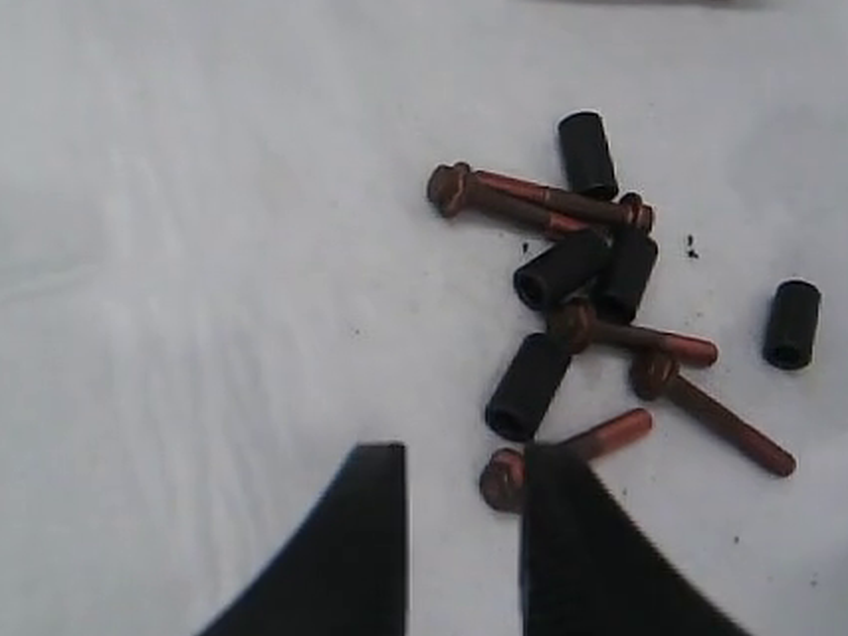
1. Give me the range from the camera to the copper-coloured bolts. Use a full sentence.
The distance from the camera to the copper-coloured bolts comes out to 13.8 in.
2. What's the grasp width for the stray sleeve? Use a full sentence.
The width across the stray sleeve works out to 0.7 in.
3. What is the distance between the camera and the stray sleeve? Use a full sentence.
The camera is separated from the stray sleeve by 15.2 in.
4. Actual length of the stray sleeve, please. Use a full sentence.
Based on the photo, the length of the stray sleeve is estimated at 1.5 in.
